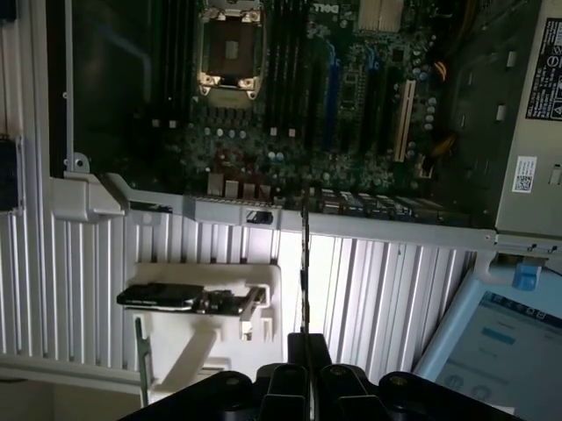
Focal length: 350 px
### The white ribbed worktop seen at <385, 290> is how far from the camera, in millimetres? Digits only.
437

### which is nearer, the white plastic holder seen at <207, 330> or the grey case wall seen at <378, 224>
grey case wall

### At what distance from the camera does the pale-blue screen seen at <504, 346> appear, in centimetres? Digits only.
41.0

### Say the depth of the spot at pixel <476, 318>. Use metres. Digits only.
0.406

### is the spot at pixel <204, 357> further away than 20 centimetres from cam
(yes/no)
Yes.

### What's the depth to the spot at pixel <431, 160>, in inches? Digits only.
13.1

